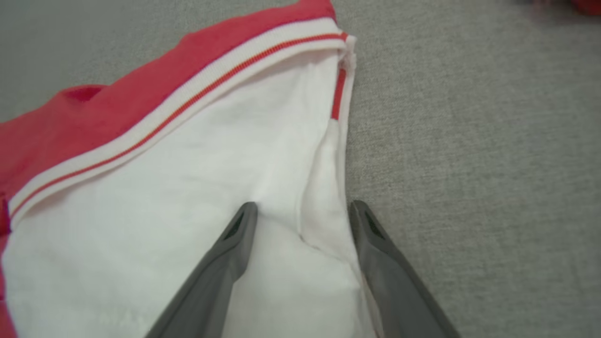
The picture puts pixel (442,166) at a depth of 8.7 centimeters.
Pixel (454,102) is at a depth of 9.3 centimeters.
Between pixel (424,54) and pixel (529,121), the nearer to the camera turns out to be pixel (529,121).
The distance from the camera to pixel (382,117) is 9.8 centimeters.
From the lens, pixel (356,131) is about 9.9 centimeters away.
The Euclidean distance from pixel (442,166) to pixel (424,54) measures 5.4 centimeters.
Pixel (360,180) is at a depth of 9.2 centimeters.
